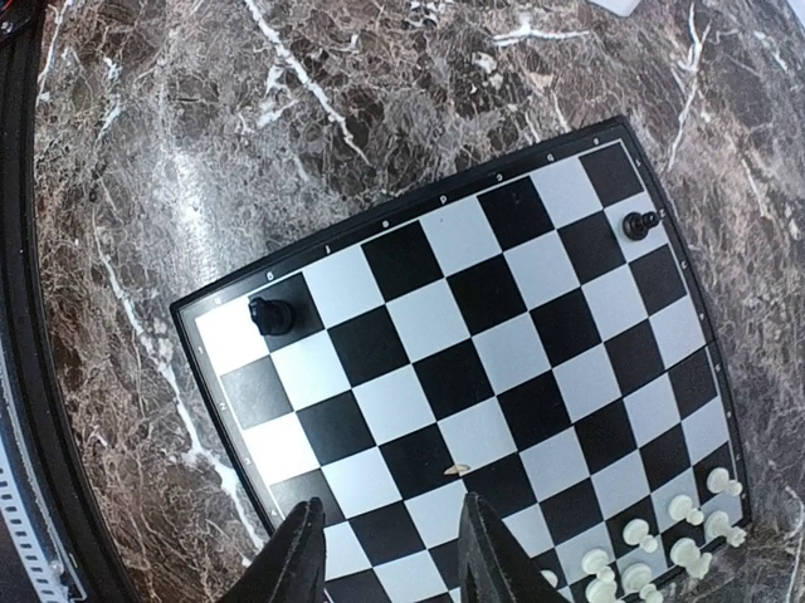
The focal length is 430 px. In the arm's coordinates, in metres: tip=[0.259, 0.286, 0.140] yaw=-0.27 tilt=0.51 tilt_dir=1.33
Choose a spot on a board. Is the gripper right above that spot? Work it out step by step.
Board: at (487, 327)
Spot straight below the gripper: (397, 424)
Gap right in the image: about 0.044 m
Gap up in the image: about 0.048 m
Image right, in the arm's axes = (cos(yaw), sin(yaw)) = (cos(-0.27), sin(-0.27)) = (0.964, -0.267)
Image up, in the arm's axes = (-sin(yaw), cos(yaw)) = (0.267, 0.964)
Move = gap right * image right + gap up * image up = 0.044 * (0.964, -0.267) + 0.048 * (0.267, 0.964) = (0.055, 0.035) m
Goal = tip + move = (0.259, 0.286) + (0.055, 0.035) = (0.314, 0.321) m
Distance to move = sqrt(0.055^2 + 0.035^2) = 0.065 m
Lined up (within 0.02 m)? 0.065 >= 0.02, so no
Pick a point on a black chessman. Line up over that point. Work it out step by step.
Black chessman: at (272, 314)
Spot straight below the gripper: (397, 424)
Gap right in the image: about -0.057 m
Gap up in the image: about 0.054 m
Image right, in the arm's axes = (cos(yaw), sin(yaw)) = (cos(-0.27), sin(-0.27)) = (0.964, -0.267)
Image up, in the arm's axes = (-sin(yaw), cos(yaw)) = (0.267, 0.964)
Move = gap right * image right + gap up * image up = -0.057 * (0.964, -0.267) + 0.054 * (0.267, 0.964) = (-0.041, 0.067) m
Goal = tip + move = (0.259, 0.286) + (-0.041, 0.067) = (0.218, 0.353) m
Distance to move = sqrt((-0.041)^2 + 0.067^2) = 0.079 m
Already lined up (within 0.02 m)? 0.079 >= 0.02, so no
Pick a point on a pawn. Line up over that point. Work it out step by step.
Pawn: at (720, 483)
Spot straight below the gripper: (397, 424)
Gap right in the image: about 0.195 m
Gap up in the image: about -0.050 m
Image right, in the arm's axes = (cos(yaw), sin(yaw)) = (cos(-0.27), sin(-0.27)) = (0.964, -0.267)
Image up, in the arm's axes = (-sin(yaw), cos(yaw)) = (0.267, 0.964)
Move = gap right * image right + gap up * image up = 0.195 * (0.964, -0.267) + (-0.050) * (0.267, 0.964) = (0.175, -0.100) m
Goal = tip + move = (0.259, 0.286) + (0.175, -0.100) = (0.434, 0.186) m
Distance to move = sqrt(0.175^2 + (-0.100)^2) = 0.202 m
Already lined up (within 0.02 m)? 0.202 >= 0.02, so no
